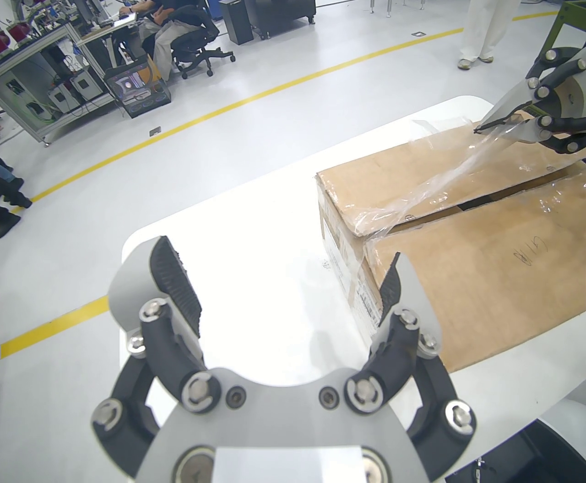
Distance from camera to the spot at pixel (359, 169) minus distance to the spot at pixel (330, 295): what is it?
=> -9.7 cm
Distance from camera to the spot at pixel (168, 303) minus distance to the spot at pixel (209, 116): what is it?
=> -203.2 cm
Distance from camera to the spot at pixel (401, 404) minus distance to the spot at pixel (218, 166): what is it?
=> -139.8 cm
